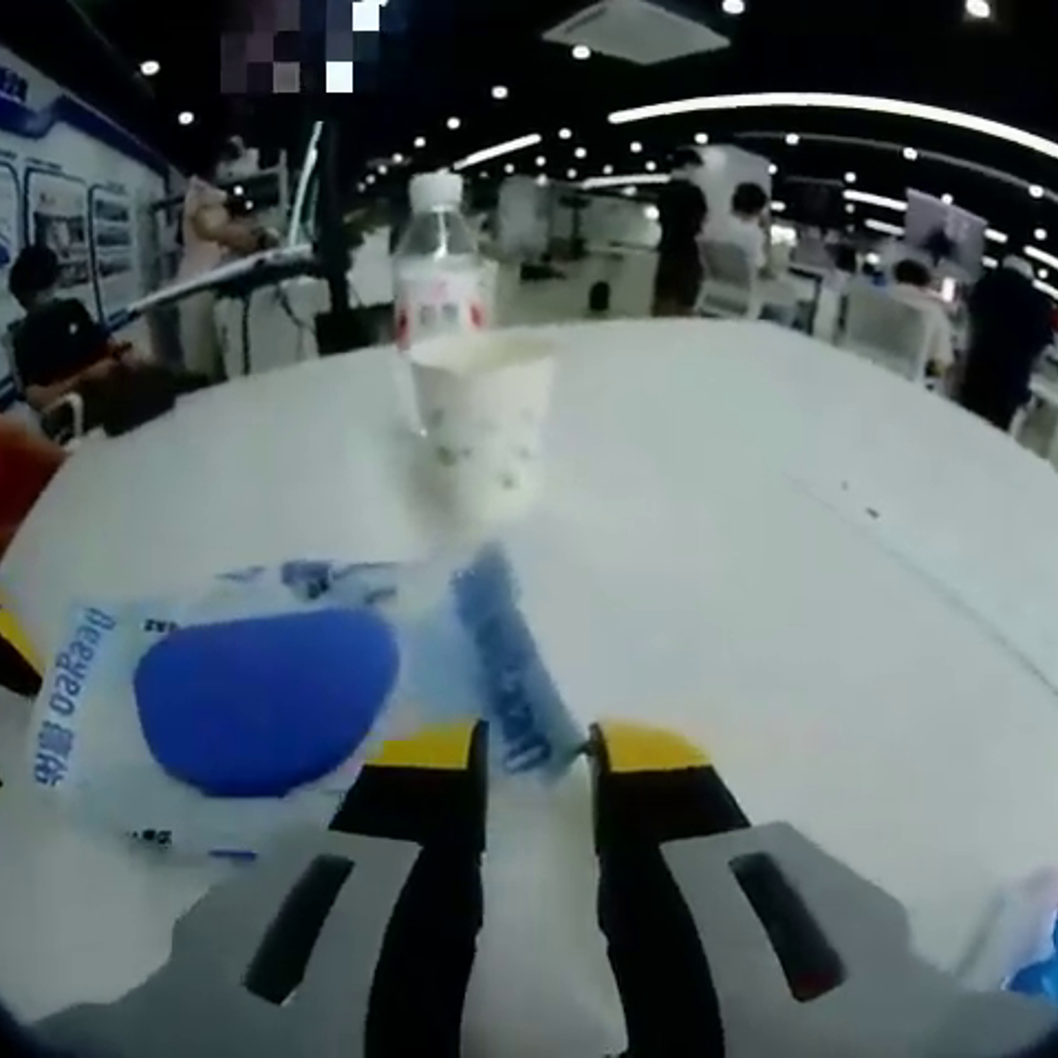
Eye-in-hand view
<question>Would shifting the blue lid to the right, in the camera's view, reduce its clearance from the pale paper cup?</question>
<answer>Yes</answer>
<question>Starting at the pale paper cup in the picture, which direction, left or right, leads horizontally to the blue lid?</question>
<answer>Left</answer>
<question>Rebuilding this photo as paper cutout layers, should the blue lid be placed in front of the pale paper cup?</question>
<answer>Yes</answer>
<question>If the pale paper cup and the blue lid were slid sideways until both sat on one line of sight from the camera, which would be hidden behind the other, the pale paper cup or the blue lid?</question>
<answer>The pale paper cup</answer>
